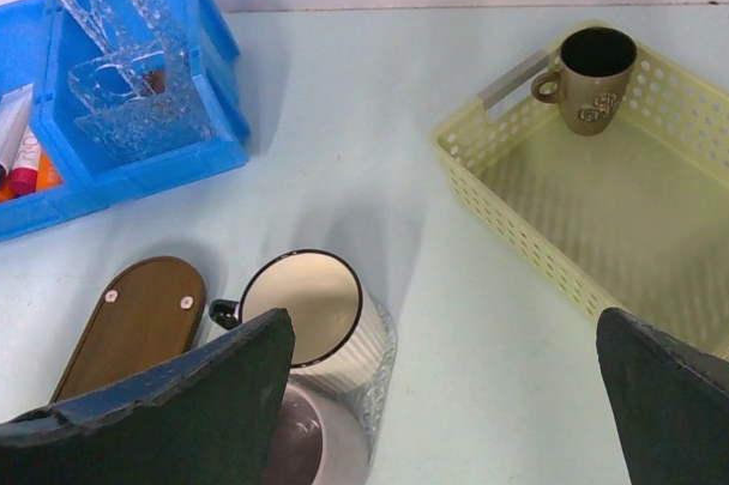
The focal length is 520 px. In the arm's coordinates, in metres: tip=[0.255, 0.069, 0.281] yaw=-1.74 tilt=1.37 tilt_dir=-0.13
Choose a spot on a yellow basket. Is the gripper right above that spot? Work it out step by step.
Yellow basket: at (688, 219)
Spot straight below the gripper: (497, 448)
Offset right in the image ≈ 0.179 m
Offset up in the image ≈ 0.193 m
Image right, in the arm's axes = (cos(yaw), sin(yaw)) = (cos(-1.74), sin(-1.74)) = (-0.168, -0.986)
Image up, in the arm's axes = (-sin(yaw), cos(yaw)) = (0.986, -0.168)
Move = offset right × image right + offset up × image up = 0.179 × (-0.168, -0.986) + 0.193 × (0.986, -0.168) = (0.160, -0.209) m
Goal = tip + move = (0.255, 0.069) + (0.160, -0.209) = (0.415, -0.140) m
Distance to move = √(0.160² + (-0.209)²) = 0.263 m
Lined up (within 0.02 m)? 0.263 ≥ 0.02, so no
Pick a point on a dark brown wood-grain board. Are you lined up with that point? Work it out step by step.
Dark brown wood-grain board: at (142, 327)
Spot straight below the gripper: (497, 448)
Offset right in the image ≈ -0.304 m
Offset up in the image ≈ 0.098 m
Image right, in the arm's axes = (cos(yaw), sin(yaw)) = (cos(-1.74), sin(-1.74)) = (-0.168, -0.986)
Image up, in the arm's axes = (-sin(yaw), cos(yaw)) = (0.986, -0.168)
Move = offset right × image right + offset up × image up = -0.304 × (-0.168, -0.986) + 0.098 × (0.986, -0.168) = (0.148, 0.283) m
Goal = tip + move = (0.255, 0.069) + (0.148, 0.283) = (0.403, 0.352) m
Distance to move = √(0.148² + 0.283²) = 0.319 m
Lined up (within 0.02 m)? 0.319 ≥ 0.02, so no
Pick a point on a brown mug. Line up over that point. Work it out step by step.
Brown mug: at (583, 88)
Spot straight below the gripper: (497, 448)
Offset right in the image ≈ 0.092 m
Offset up in the image ≈ 0.290 m
Image right, in the arm's axes = (cos(yaw), sin(yaw)) = (cos(-1.74), sin(-1.74)) = (-0.168, -0.986)
Image up, in the arm's axes = (-sin(yaw), cos(yaw)) = (0.986, -0.168)
Move = offset right × image right + offset up × image up = 0.092 × (-0.168, -0.986) + 0.290 × (0.986, -0.168) = (0.270, -0.139) m
Goal = tip + move = (0.255, 0.069) + (0.270, -0.139) = (0.525, -0.070) m
Distance to move = √(0.270² + (-0.139)²) = 0.304 m
Lined up before the move (within 0.02 m)? 0.304 ≥ 0.02, so no
